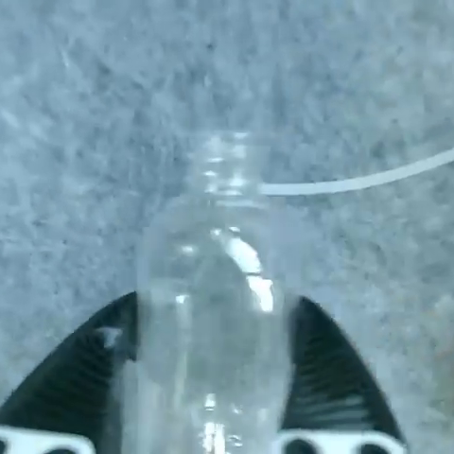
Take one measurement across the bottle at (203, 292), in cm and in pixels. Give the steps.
Real size: about 4.2 cm
Edges: (137, 292), (282, 294)
Apparent size = sqrt((282 - 137)^2 + (294 - 292)^2) = 145 px
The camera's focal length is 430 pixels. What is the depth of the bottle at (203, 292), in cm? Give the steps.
Distance = focal length * real size / apparent size = 430 * 4.2 / 145 = 12.5 cm
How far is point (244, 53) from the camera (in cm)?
11.7
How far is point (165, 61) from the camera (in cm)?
11.8
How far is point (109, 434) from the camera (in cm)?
8.2
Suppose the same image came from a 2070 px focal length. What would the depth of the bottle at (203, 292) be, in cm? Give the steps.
Distance = focal length * real size / apparent size = 2070 * 4.2 / 145 = 60.0 cm
